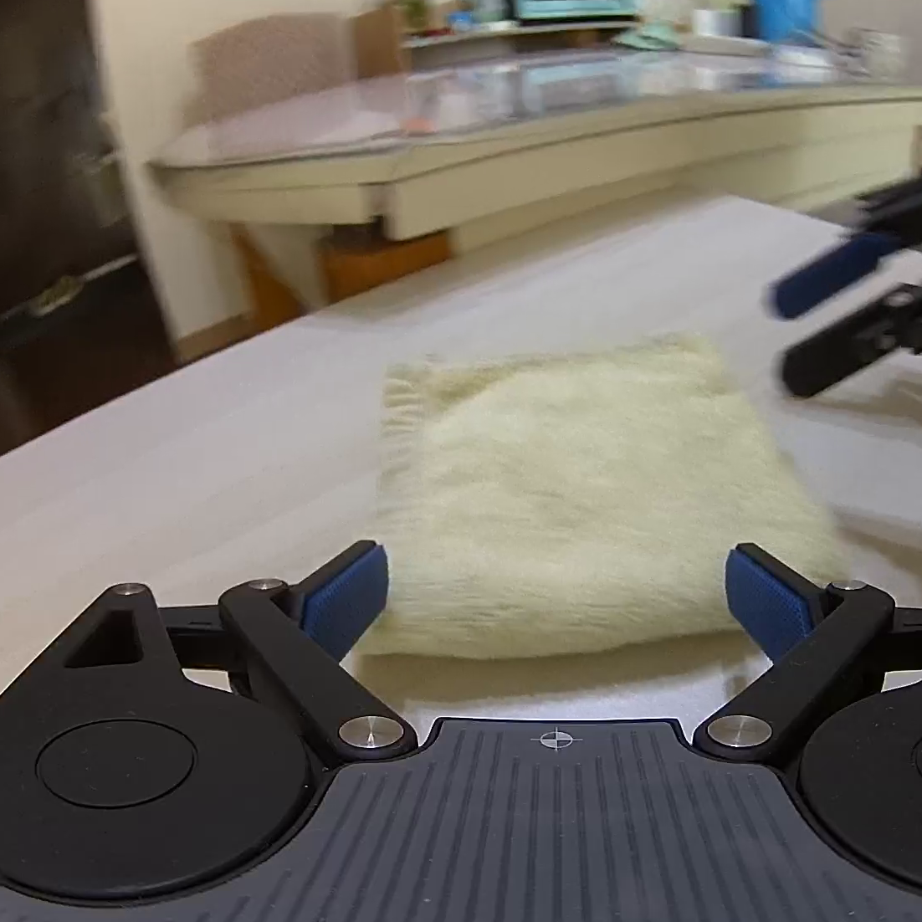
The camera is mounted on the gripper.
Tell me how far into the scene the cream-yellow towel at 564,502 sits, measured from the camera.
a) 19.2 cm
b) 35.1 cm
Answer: a
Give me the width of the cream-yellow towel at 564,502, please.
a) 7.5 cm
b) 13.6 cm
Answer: b
